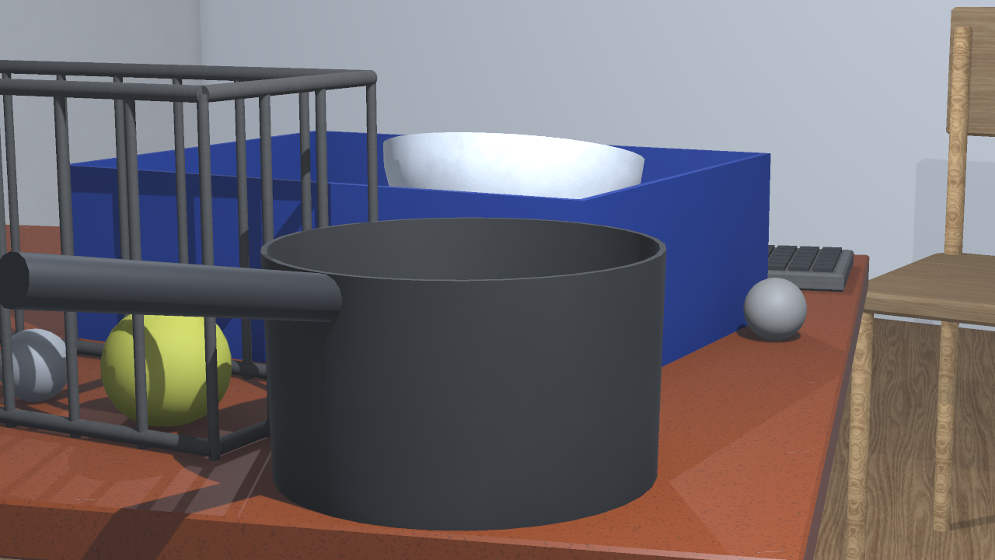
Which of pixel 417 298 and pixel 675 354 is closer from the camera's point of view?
pixel 417 298

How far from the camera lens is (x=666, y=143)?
15.806ft

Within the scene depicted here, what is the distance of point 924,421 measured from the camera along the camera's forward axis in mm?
3498

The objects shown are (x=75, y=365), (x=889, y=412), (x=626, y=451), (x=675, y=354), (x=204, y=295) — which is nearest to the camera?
(x=204, y=295)

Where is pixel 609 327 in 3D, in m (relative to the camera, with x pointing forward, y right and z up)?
(0.779, 0.051, -0.021)

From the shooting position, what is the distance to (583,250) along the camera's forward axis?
3.019ft

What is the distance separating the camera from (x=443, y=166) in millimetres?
1116

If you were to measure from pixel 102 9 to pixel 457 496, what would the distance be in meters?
4.833

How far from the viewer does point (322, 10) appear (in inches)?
213.60

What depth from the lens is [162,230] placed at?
113.2 centimetres

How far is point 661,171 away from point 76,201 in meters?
0.423

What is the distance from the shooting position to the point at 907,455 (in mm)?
3250

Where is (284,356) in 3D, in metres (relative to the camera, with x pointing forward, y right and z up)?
(0.802, -0.100, -0.036)

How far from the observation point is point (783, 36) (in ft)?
15.014

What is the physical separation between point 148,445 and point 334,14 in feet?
15.110

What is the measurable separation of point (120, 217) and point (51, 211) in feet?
14.164

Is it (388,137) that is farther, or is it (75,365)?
(388,137)
